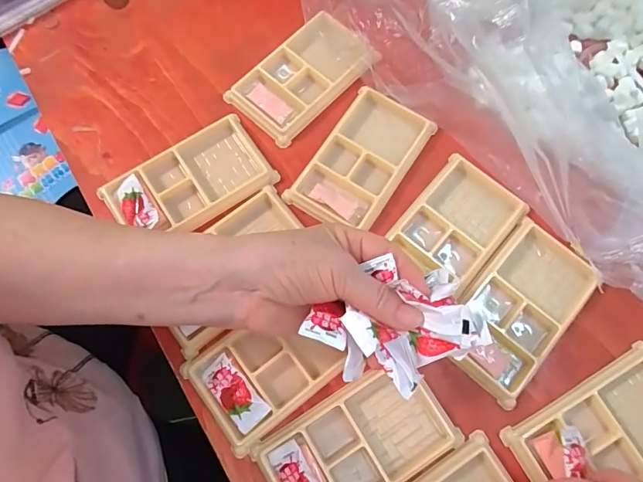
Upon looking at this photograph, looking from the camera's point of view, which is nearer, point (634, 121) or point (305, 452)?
point (305, 452)

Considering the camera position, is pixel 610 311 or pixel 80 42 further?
pixel 80 42

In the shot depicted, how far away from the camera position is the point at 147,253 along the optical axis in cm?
26.6

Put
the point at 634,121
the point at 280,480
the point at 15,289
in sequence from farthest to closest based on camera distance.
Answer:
1. the point at 634,121
2. the point at 280,480
3. the point at 15,289

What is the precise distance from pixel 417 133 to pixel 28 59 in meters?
0.38

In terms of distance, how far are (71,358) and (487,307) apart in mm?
359

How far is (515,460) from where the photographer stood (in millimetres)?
317

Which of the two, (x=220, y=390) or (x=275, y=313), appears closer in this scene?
(x=275, y=313)

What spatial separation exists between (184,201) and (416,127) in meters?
0.22

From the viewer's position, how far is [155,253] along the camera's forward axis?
26.7cm

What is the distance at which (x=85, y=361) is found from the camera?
0.38 meters

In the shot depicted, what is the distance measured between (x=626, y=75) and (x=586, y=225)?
170mm

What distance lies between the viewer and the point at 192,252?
0.27 meters

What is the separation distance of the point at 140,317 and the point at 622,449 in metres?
0.36

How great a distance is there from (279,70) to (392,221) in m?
0.18

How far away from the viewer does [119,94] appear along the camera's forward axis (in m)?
0.41

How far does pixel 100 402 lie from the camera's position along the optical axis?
34.9 cm

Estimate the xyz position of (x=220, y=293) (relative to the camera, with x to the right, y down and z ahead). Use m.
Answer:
(-0.062, 0.033, 0.267)

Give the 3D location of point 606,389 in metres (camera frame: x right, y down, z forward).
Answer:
(0.223, 0.117, 0.340)

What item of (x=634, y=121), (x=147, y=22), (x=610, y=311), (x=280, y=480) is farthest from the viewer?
(x=147, y=22)

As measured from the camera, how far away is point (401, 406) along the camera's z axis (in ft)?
1.08

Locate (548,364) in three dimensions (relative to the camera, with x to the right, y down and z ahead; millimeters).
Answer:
(178, 97, 339)

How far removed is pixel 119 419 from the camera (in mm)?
352
